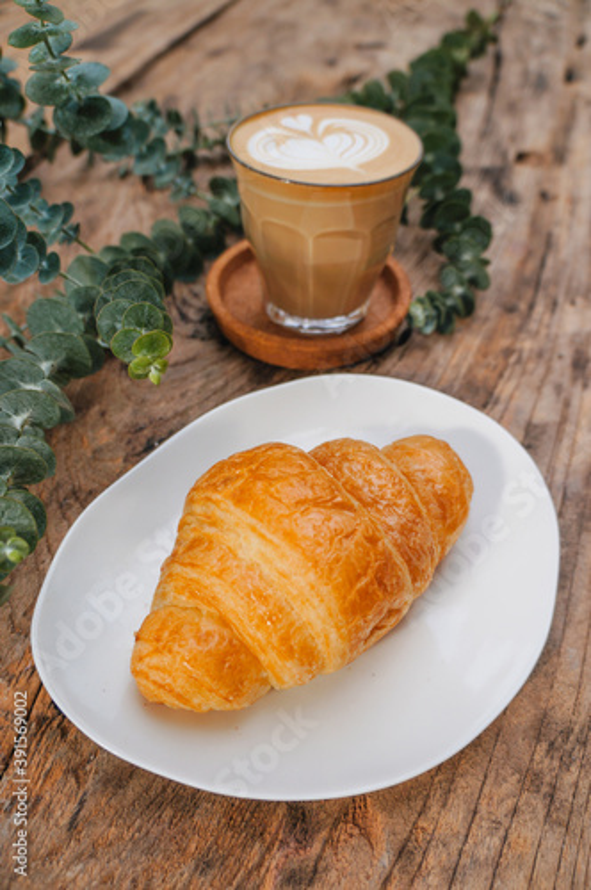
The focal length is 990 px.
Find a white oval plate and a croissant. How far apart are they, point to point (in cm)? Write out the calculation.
White oval plate: at (356, 698), depth: about 35.3 cm
Croissant: at (296, 565), depth: about 34.1 cm
Offset across the image: about 5.4 cm
Depth offset = 35.3 - 34.1 = 1.2 cm
Distance = sqrt(offset across the image^2 + depth offset^2) = sqrt(5.4^2 + 1.2^2) = 5.5 cm
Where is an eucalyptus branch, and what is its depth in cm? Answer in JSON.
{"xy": [442, 168], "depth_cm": 56.6}
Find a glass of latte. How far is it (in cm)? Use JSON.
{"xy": [321, 207], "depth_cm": 42.9}
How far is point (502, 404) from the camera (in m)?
0.469
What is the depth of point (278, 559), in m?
0.344
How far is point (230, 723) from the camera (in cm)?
34.4
